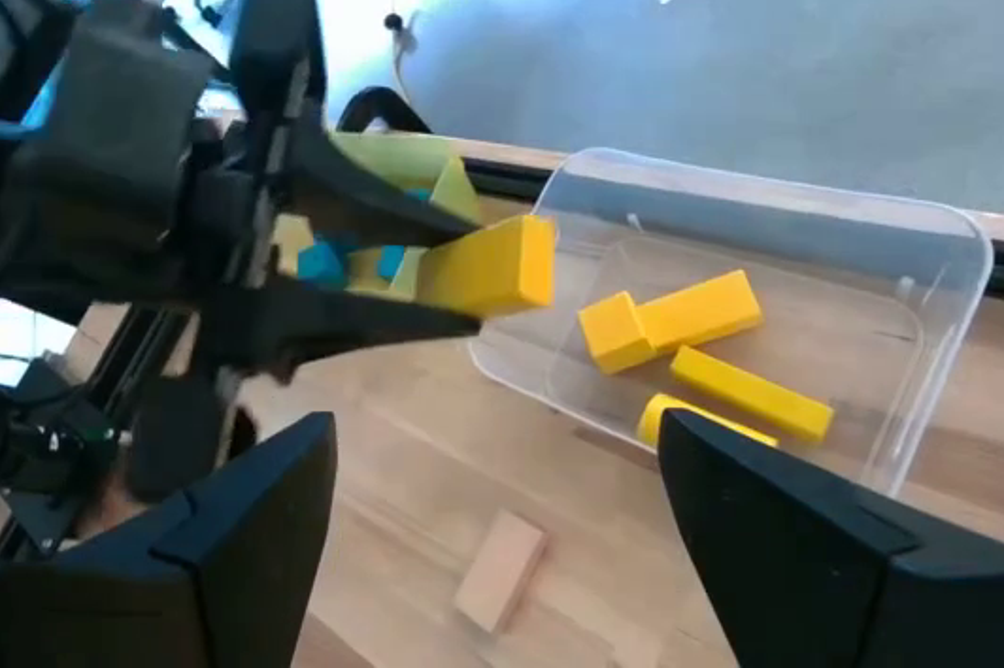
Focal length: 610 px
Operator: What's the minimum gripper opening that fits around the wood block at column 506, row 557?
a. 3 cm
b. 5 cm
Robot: a
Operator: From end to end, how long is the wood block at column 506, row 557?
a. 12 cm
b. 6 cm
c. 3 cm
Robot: b
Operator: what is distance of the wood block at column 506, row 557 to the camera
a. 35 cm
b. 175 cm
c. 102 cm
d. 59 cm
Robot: a
